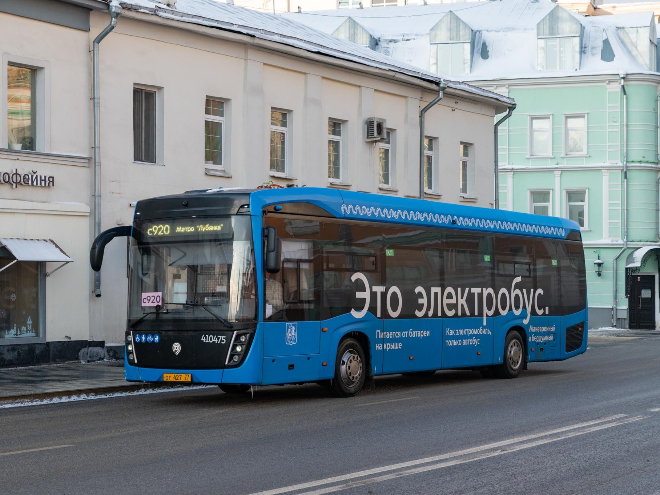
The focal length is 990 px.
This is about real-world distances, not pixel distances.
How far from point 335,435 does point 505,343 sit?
8419 mm

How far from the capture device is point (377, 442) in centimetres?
1004

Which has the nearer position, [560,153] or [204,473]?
[204,473]

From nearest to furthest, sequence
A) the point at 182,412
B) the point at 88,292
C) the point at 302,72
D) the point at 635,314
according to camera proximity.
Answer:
the point at 182,412 < the point at 88,292 < the point at 302,72 < the point at 635,314

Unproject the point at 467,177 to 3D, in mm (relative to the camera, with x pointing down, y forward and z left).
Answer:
(-2351, 33361, -4634)

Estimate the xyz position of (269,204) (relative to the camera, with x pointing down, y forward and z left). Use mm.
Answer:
(-590, 13599, 829)

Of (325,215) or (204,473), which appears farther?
(325,215)

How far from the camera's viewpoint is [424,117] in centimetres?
3064

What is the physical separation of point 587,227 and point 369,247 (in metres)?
34.6

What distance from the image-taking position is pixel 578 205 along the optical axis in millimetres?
48107

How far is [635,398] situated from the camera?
14.3 metres

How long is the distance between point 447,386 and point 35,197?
29.3ft

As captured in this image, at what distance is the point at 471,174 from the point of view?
110 ft

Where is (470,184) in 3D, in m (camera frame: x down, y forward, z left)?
(-2.11, 33.36, -4.72)

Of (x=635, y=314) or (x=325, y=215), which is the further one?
(x=635, y=314)

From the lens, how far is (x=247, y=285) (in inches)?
521

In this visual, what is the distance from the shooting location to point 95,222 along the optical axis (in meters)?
20.7

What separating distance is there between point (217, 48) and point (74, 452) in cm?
1581

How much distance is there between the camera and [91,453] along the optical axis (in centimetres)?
937

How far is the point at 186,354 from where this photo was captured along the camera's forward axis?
1341 cm

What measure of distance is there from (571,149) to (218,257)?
37.4 meters

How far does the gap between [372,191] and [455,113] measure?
5.65 meters

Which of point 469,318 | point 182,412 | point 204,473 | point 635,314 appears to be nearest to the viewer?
point 204,473
